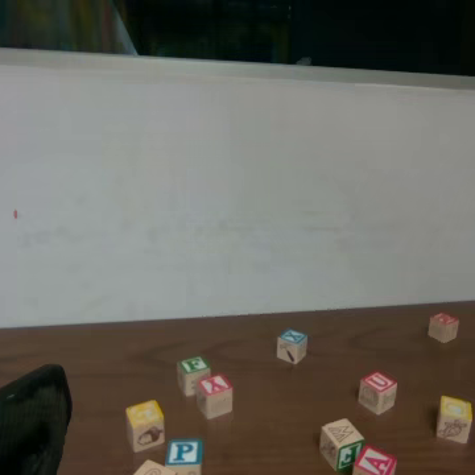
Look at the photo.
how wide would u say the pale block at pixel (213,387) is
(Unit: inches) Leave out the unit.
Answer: 1.5
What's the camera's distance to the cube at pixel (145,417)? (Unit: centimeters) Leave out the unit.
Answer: 41.0
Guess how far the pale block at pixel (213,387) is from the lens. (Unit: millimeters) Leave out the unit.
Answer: 460
